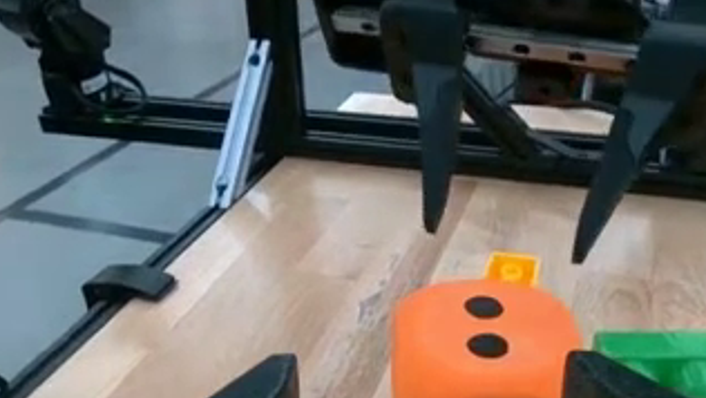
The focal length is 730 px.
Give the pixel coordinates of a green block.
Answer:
(657, 365)

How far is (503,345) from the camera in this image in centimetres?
29.1

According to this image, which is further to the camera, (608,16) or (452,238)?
(452,238)

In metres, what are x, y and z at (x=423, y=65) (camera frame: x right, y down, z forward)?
(0.025, -0.047, 0.264)

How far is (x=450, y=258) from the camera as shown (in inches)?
19.99

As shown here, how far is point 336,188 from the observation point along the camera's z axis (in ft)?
2.025

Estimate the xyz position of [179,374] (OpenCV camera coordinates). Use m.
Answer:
(-0.099, 0.101, 0.408)

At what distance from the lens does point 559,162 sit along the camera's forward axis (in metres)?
0.598

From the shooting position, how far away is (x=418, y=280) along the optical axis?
0.486 metres

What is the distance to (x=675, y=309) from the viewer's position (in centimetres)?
44.0

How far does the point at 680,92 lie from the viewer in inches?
9.47

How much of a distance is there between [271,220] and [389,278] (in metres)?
0.127

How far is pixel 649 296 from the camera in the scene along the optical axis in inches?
17.96

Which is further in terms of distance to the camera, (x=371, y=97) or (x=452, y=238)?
(x=371, y=97)

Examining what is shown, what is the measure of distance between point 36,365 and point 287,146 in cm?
32.4

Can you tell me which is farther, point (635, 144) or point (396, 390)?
point (396, 390)

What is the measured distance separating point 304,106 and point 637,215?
0.313 meters

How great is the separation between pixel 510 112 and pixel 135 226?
189.7 centimetres
